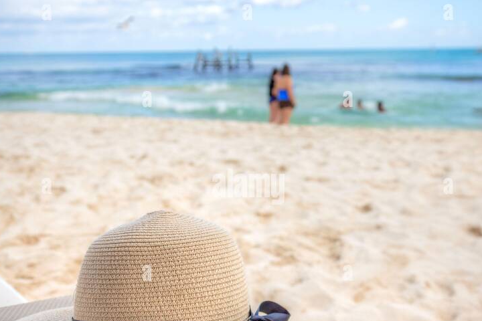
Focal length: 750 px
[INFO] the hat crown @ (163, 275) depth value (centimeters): 71.7
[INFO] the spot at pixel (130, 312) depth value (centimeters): 71.8
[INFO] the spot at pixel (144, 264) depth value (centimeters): 71.9
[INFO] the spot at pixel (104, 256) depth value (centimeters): 73.4
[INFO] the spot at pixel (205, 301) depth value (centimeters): 72.6
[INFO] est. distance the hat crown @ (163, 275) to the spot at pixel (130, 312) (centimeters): 4.8
